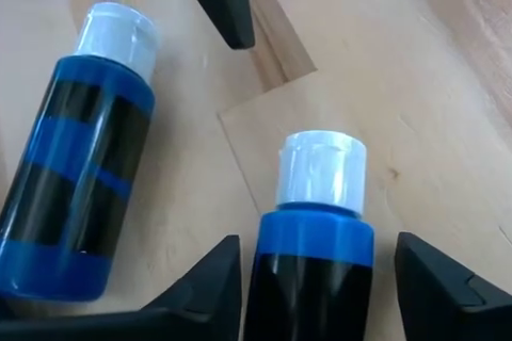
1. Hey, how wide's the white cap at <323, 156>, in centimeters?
2.5
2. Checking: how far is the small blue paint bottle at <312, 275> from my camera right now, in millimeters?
87
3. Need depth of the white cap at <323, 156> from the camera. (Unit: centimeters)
9.7
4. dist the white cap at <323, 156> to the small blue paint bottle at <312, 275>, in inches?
1.3
